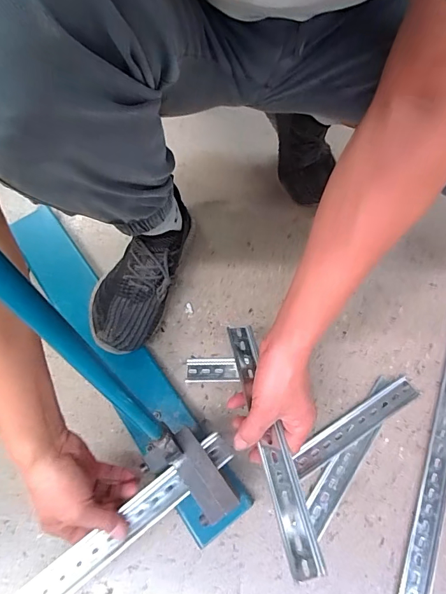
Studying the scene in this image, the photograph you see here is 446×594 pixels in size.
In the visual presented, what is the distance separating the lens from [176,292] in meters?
0.633

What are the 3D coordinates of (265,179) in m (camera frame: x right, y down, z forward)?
(0.083, -0.230, 0.742)

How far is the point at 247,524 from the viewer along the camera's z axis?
1.592 ft

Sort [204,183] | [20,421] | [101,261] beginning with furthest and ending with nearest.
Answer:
[204,183], [101,261], [20,421]

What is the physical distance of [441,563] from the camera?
459mm

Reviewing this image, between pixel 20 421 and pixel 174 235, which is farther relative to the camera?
pixel 174 235

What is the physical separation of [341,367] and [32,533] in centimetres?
47.6

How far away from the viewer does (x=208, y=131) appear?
759mm

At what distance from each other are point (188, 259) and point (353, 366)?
12.53 inches

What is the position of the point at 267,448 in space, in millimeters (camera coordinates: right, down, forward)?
(50, 168, 419)

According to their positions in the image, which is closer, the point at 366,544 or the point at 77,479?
the point at 77,479

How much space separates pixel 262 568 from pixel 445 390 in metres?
0.349

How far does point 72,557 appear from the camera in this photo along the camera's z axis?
405 mm

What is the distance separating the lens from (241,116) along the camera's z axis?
784 millimetres

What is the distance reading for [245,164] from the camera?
753 millimetres

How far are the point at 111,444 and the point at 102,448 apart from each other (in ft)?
0.044

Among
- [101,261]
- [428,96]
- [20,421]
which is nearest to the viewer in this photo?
[428,96]

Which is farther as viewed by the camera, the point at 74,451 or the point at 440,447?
the point at 440,447

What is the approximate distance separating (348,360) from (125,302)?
0.346 metres

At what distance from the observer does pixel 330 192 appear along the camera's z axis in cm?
36.3

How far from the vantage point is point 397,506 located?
48.6 cm

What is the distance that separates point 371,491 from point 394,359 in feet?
0.616

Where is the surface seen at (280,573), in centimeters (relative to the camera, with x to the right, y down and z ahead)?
(7.0, 34.2, 46.4)
